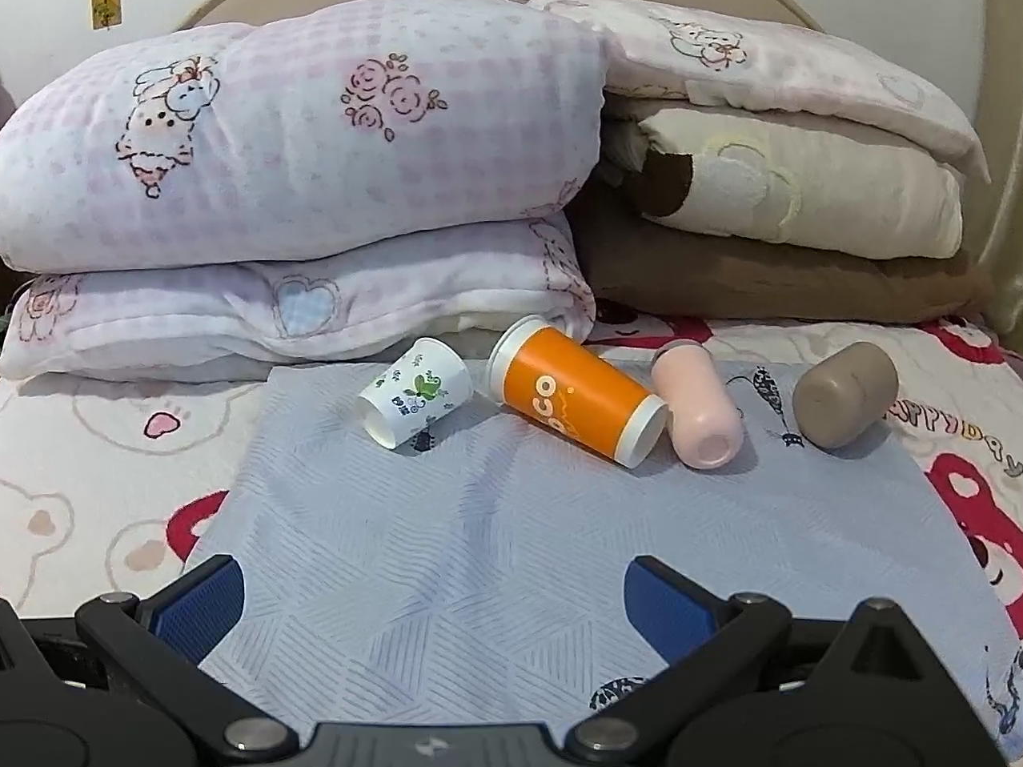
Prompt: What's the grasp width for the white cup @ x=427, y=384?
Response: That'd be about 5.7 centimeters.

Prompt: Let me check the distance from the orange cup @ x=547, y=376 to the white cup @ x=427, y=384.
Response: Approximately 9.5 centimeters.

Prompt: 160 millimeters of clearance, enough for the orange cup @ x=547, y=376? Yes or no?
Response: Yes

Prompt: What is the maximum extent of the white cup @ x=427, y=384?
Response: I make the white cup @ x=427, y=384 about 9.8 centimeters.

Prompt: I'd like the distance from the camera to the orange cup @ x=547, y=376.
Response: Its depth is about 45.9 centimeters.

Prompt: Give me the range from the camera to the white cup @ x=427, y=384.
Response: Maybe 47.7 centimeters.

